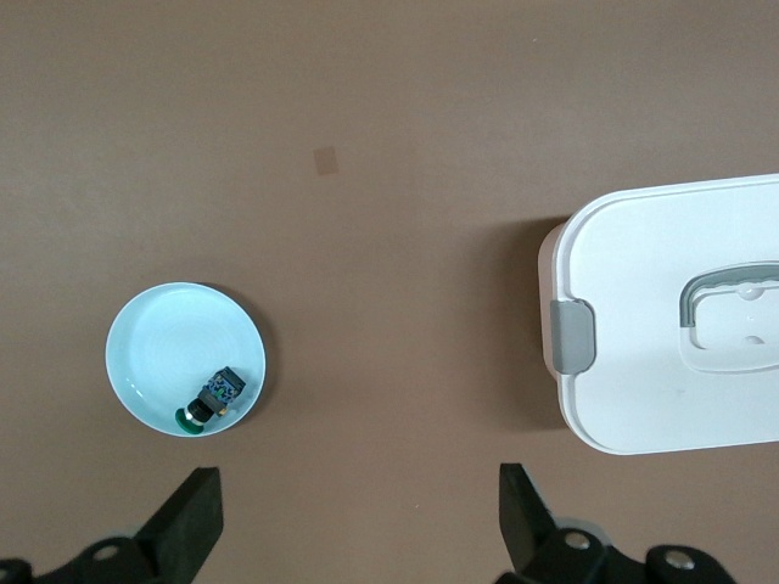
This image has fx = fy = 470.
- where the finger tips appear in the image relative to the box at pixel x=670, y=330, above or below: Below.
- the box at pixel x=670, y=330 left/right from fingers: 247 millimeters to the right.
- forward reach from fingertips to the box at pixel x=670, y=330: 240 millimeters.
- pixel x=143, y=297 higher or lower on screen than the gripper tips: Higher.
